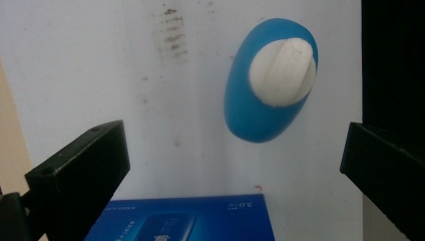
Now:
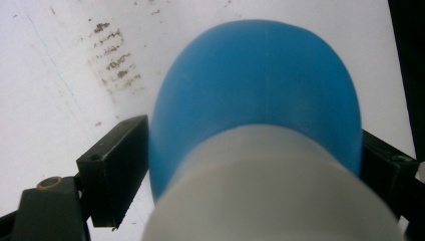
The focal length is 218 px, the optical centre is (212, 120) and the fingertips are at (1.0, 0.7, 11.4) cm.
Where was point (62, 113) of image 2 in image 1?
[120, 65]
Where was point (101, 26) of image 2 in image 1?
[170, 11]
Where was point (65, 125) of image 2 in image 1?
[119, 74]
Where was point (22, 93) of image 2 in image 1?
[95, 43]
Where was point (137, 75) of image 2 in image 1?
[185, 51]
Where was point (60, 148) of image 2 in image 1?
[109, 90]
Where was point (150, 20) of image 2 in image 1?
[206, 16]
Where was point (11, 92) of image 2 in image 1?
[87, 40]
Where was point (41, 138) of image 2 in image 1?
[97, 79]
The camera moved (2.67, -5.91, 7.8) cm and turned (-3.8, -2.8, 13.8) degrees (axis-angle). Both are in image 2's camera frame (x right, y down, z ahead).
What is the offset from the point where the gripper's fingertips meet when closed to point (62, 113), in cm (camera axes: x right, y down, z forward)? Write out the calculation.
In image 1: (120, 65)
Lens distortion: small
With the camera's turn undone = (120, 65) rotated by (3.8, 2.8, -13.8) degrees = (119, 73)
Parallax in x = 119 − 62 = 57 px
Pixels from centre = 119 − 212 = -93 px
Depth = (focal length × move right − pixels from centre × move ahead) ÷ parallax = (218 × 2.67 − (-93) × 7.8) ÷ 57 = (582.06 − (-725.4)) ÷ 57 = 1307.46 ÷ 57 = 22.9 cm
Right of the camera ≈ -15.9 cm
Down from the camera ≈ -0.7 cm
Offset = (right, down, depth) − fingertips = (-15.9, -0.7, 22.9) − (1.0, 0.7, 11.4) = (-16.9, -1.4, 11.5) cm
If I closed now, would that point be between the fingertips? no
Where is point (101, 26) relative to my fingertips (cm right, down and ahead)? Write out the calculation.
In image 1: (170, 11)
Lens distortion: small
With the camera's turn undone = (170, 11) rotated by (3.8, 2.8, -13.8) degrees = (153, 6)
Parallax in x = 153 − 101 = 52 px
Pixels from centre = 153 − 212 = -59 px
Depth = (focal length × move right − pixels from centre × move ahead) ÷ parallax = (218 × 2.67 − (-59) × 7.8) ÷ 52 = (582.06 − (-460.2)) ÷ 52 = 1042.26 ÷ 52 = 20.0 cm
Right of the camera = (x − centre x) × depth ÷ focal length = (101 − 212) × 20.0 ÷ 218 = -10.2 cm
Down from the camera = (y − centre y) × depth ÷ focal length = (26 − 120) × 20.0 ÷ 218 = -8.6 cm
Offset = (right, down, depth) − fingertips = (-10.2, -8.6, 20.0) − (1.0, 0.7, 11.4) = (-11.2, -9.3, 8.6) cm
If I closed now, would that point be between the fingertips? no
